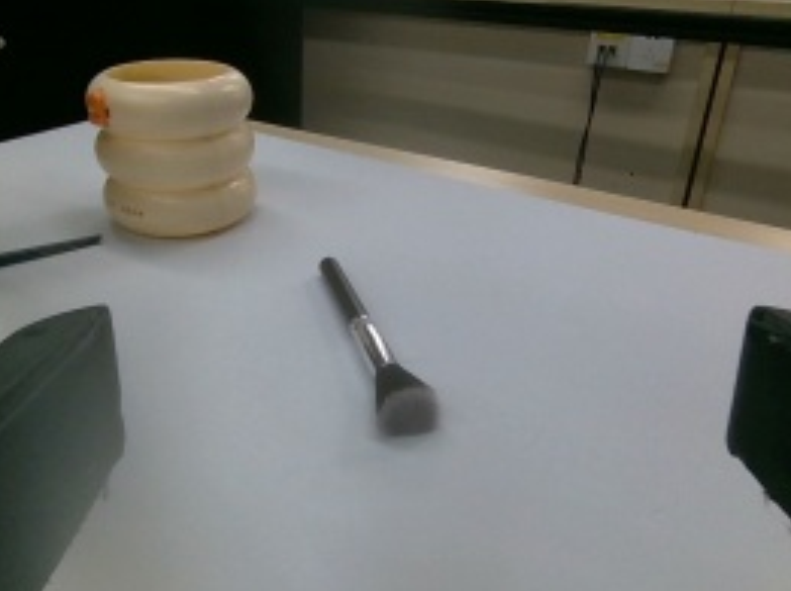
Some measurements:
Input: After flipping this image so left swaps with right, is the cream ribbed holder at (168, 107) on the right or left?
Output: right
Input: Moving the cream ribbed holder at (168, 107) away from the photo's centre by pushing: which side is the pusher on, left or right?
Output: right
